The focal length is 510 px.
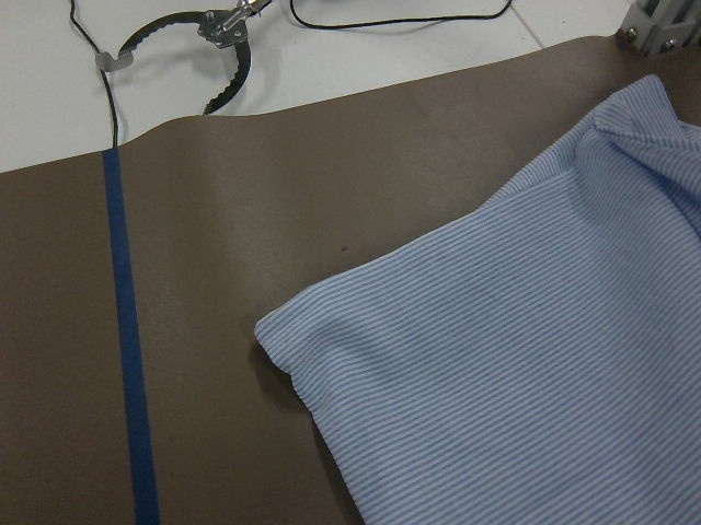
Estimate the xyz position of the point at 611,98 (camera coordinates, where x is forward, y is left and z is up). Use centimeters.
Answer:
(31.4, -16.1, 10.3)

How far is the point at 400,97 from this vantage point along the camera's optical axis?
0.34 metres

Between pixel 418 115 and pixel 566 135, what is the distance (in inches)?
3.66

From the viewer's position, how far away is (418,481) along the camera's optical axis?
0.22 metres

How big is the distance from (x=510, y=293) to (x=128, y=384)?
197 millimetres

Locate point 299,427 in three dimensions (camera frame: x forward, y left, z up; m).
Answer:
(0.236, 0.024, -0.075)

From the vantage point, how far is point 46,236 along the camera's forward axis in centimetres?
28.9

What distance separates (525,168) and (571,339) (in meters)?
0.11

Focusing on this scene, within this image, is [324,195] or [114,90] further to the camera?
[114,90]

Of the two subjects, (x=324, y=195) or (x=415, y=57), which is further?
(x=415, y=57)

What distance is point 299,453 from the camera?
0.23 m

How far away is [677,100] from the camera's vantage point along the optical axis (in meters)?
0.34

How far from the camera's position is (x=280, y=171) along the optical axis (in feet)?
1.02

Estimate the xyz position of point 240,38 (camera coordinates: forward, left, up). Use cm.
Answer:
(49.0, 10.6, 21.9)

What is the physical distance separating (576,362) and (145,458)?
20.7 centimetres

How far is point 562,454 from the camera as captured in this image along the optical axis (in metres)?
0.23

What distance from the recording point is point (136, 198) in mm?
302

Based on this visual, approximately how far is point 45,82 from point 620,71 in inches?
20.44

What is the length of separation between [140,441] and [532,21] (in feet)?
1.80

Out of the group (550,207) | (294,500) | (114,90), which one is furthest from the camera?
(114,90)

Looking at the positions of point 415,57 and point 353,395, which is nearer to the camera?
point 353,395

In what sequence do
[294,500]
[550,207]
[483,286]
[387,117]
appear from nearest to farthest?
1. [294,500]
2. [483,286]
3. [550,207]
4. [387,117]

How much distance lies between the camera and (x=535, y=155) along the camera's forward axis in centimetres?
31.8
